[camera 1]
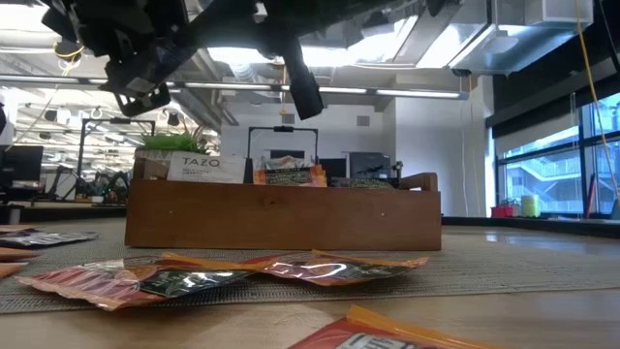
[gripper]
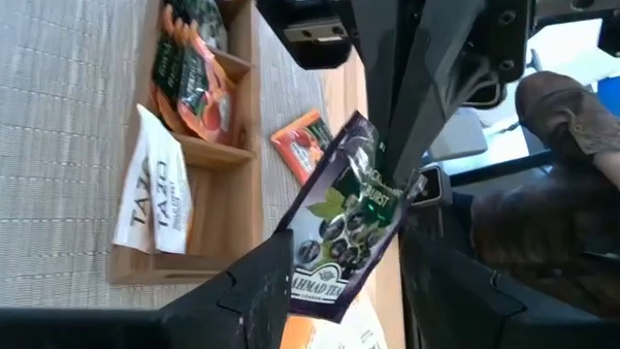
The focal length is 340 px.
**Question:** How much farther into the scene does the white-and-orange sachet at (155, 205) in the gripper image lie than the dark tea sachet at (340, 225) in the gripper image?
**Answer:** Around 37 millimeters deeper.

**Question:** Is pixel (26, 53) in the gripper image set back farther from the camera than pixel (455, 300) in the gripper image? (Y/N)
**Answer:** Y

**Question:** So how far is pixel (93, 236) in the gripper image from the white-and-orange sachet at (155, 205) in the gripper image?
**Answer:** Roughly 80 millimeters.

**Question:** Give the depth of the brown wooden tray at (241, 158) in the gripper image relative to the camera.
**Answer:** Around 239 millimeters.

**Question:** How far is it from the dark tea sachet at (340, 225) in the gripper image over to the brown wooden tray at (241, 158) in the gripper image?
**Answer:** roughly 136 millimeters

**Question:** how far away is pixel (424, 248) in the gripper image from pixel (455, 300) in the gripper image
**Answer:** About 17 millimeters, straight-line.

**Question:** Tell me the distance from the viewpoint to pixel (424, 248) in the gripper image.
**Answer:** The depth is 85 millimeters.

